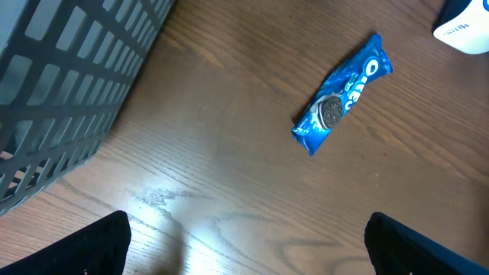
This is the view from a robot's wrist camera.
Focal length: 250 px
(1) Is the white barcode scanner inside 250 millimeters of the manipulator's finger tips? True or false?
Solution: false
(2) How far do I need to slide sideways to line up with the blue packet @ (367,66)?
Solution: 168 millimeters to the right
(3) How far away along the pointing direction is the blue packet from the gripper fingertips?
Solution: around 279 millimeters
(4) In this wrist-cam shot, should you move up or down to point straight at the blue packet?
Solution: up
